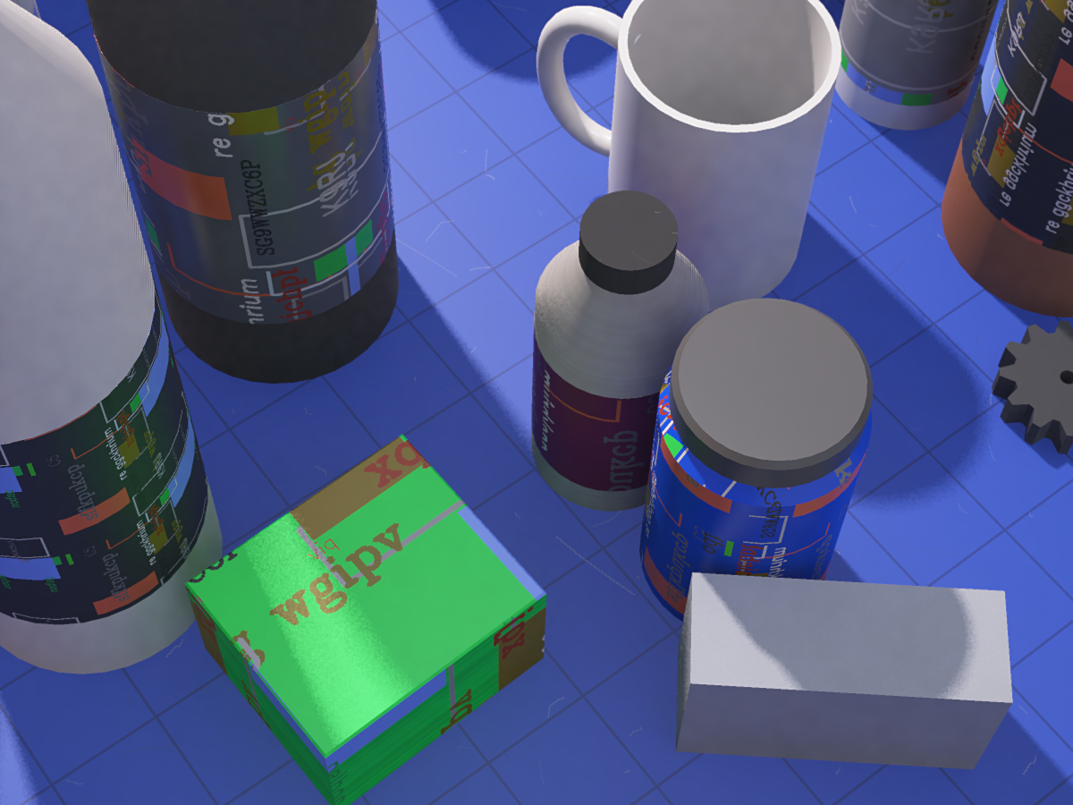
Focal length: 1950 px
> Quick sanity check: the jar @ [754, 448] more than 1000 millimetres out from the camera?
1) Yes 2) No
2) No
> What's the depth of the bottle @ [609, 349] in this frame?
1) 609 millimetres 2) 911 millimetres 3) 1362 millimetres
1) 609 millimetres
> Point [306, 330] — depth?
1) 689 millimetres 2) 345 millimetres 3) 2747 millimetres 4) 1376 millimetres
1) 689 millimetres
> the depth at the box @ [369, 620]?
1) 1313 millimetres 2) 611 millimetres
2) 611 millimetres
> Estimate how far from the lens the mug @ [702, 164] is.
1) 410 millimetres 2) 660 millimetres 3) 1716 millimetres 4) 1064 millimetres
2) 660 millimetres
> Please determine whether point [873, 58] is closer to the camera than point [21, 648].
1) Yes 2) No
2) No
